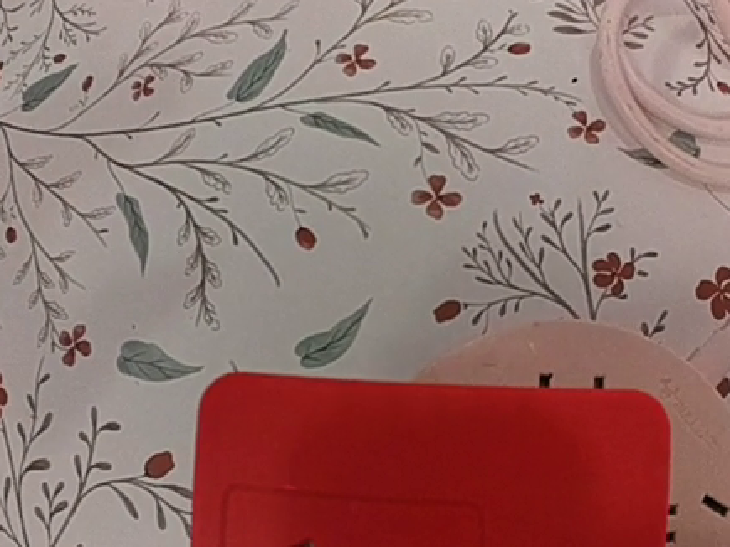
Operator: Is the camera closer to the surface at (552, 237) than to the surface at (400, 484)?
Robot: No.
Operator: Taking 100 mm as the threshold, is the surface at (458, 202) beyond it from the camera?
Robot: Yes.
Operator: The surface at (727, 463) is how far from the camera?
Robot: ~110 mm.
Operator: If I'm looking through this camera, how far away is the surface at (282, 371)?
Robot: ~169 mm.
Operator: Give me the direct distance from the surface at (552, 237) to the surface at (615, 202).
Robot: ~23 mm.
